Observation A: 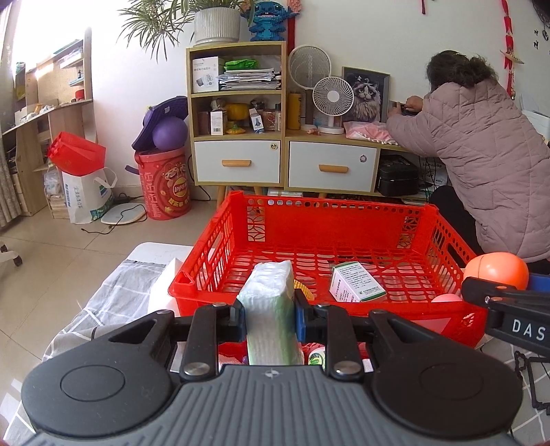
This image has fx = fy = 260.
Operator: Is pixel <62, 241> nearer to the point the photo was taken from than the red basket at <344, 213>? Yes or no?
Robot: no
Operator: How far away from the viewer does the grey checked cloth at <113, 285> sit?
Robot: around 36.9 centimeters
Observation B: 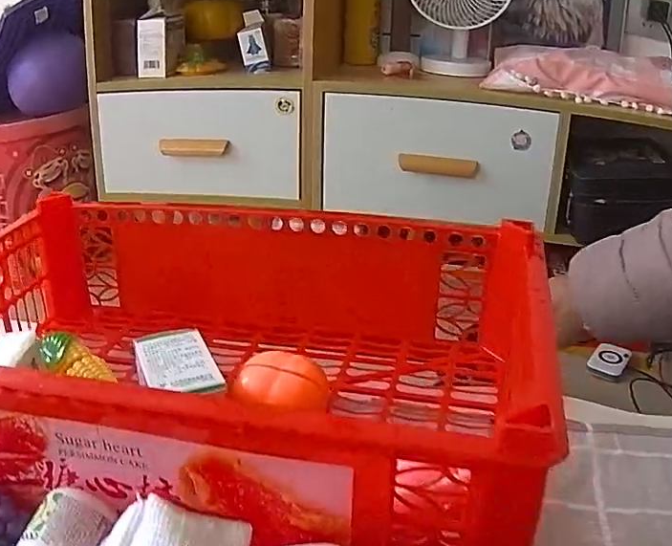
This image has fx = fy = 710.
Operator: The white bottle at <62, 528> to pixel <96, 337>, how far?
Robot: around 24.9 centimeters
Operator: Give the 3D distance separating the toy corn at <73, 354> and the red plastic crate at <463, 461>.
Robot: around 26.5 centimeters
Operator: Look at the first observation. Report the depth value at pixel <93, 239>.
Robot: around 106.9 centimeters
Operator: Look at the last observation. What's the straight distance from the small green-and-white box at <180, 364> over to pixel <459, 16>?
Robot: around 95.5 centimeters
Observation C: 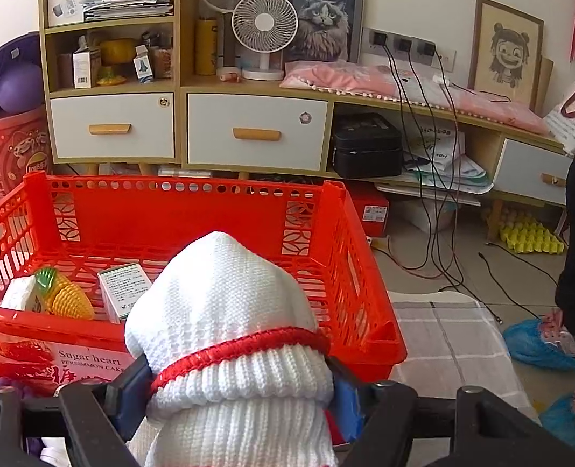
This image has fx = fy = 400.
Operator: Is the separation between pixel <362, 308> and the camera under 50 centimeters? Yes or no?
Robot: yes
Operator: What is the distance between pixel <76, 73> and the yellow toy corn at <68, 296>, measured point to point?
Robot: around 87.3 centimeters
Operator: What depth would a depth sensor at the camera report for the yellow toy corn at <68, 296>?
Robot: around 32.7 centimeters
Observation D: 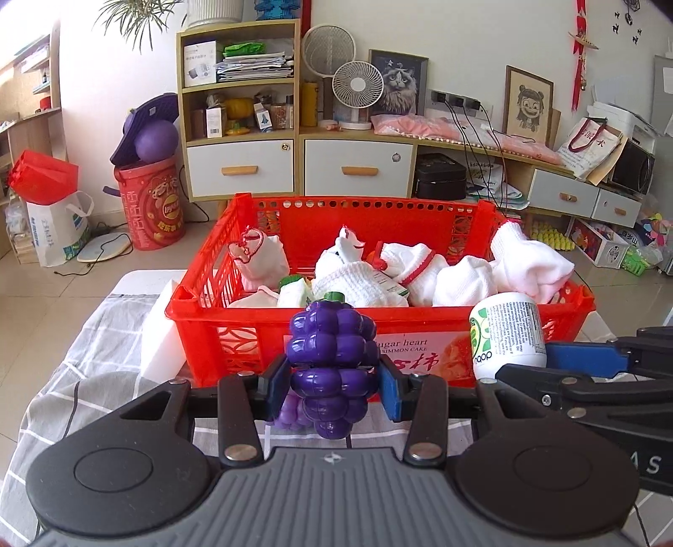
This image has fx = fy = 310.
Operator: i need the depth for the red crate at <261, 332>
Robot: around 22.6 centimeters
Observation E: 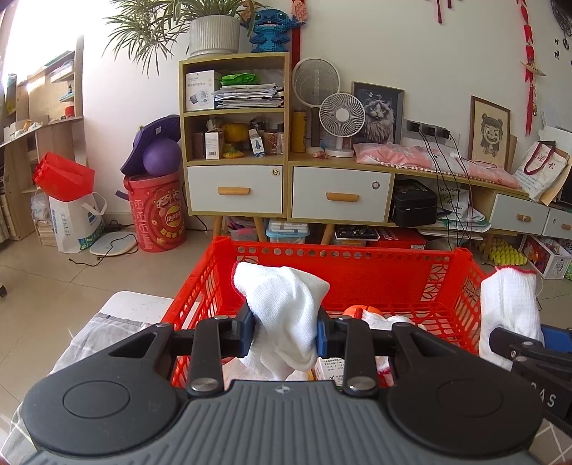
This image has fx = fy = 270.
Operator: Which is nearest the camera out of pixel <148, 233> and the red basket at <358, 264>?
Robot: the red basket at <358, 264>
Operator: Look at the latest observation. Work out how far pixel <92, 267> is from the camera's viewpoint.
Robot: around 100.4 centimeters
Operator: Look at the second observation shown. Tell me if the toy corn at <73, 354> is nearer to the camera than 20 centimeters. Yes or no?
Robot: no
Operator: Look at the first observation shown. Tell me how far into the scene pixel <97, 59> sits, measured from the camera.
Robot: around 100.6 centimeters
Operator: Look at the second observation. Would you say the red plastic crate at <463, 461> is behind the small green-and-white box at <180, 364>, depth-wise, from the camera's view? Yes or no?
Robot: no
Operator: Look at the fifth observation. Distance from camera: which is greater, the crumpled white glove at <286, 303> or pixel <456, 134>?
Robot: pixel <456, 134>
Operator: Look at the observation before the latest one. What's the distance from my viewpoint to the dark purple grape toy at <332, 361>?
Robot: around 12.8 centimeters
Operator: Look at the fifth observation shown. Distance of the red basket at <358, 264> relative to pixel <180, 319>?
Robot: around 24.1 centimeters
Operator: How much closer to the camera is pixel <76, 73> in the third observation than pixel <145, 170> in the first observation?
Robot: 16.4 centimeters
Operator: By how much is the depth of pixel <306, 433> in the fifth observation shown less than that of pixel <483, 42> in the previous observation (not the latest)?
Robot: 88.6 centimeters
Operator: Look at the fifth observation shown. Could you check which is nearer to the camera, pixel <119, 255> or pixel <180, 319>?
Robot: pixel <180, 319>
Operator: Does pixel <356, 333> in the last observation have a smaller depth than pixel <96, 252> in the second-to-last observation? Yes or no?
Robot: yes
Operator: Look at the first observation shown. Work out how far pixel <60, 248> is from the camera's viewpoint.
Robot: around 100.5 centimeters
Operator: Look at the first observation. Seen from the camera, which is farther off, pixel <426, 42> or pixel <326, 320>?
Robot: pixel <426, 42>
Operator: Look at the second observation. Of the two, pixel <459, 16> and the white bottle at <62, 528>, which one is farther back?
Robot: pixel <459, 16>
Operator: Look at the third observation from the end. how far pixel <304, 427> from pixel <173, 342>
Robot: around 4.6 centimeters
